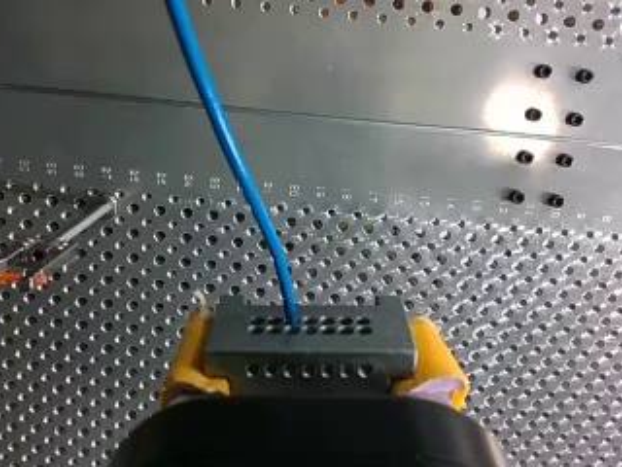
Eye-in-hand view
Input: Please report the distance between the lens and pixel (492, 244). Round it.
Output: 46 cm
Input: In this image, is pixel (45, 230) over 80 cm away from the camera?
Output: No
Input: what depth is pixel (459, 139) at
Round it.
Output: 43 cm
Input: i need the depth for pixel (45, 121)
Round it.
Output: 42 cm
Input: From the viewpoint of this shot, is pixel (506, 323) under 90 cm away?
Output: Yes
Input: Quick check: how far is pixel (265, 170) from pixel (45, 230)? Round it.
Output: 17 cm
